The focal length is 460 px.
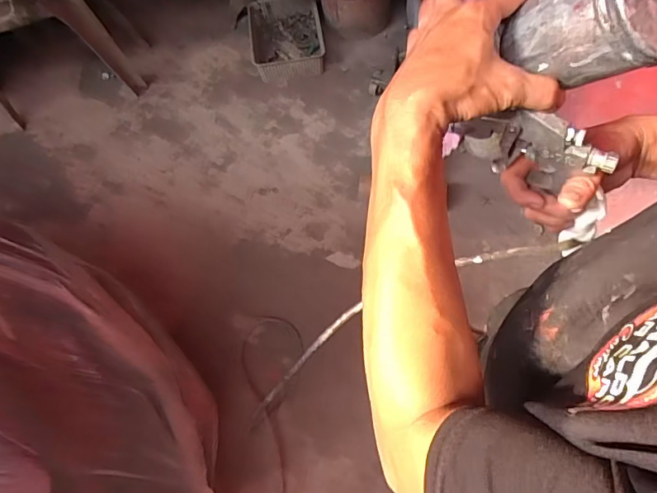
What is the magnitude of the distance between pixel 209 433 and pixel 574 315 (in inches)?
33.83

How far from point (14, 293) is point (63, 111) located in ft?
3.910

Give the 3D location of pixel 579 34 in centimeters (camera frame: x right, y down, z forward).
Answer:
(15.5, -13.1, 27.1)

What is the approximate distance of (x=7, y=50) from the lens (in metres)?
1.477

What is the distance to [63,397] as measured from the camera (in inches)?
25.17

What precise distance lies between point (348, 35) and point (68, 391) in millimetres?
1471

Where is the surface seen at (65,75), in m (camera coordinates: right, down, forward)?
(-0.884, -0.578, 1.597)

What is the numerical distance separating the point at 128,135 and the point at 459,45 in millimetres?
1507

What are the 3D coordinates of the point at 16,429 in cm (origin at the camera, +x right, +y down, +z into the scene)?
(-35.2, 20.6, 55.9)

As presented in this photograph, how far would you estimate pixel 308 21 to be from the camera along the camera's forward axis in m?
1.729

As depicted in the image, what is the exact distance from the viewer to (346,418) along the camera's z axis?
4.062ft

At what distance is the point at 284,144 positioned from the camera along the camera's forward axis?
5.074 ft

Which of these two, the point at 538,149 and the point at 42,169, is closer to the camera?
the point at 538,149

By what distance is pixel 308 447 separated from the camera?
1198mm

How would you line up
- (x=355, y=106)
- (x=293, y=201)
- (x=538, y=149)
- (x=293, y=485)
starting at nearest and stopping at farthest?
1. (x=538, y=149)
2. (x=293, y=485)
3. (x=293, y=201)
4. (x=355, y=106)

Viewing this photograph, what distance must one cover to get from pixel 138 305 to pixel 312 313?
1.532 feet

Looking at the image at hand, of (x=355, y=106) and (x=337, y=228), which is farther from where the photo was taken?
(x=355, y=106)

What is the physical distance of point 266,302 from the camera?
1336mm

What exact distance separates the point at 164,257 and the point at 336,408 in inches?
25.00

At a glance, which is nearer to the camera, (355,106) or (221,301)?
(221,301)

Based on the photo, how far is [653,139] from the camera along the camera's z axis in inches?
15.11

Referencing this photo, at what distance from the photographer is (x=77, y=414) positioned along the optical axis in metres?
0.634

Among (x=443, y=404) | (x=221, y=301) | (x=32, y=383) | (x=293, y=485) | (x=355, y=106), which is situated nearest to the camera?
(x=443, y=404)
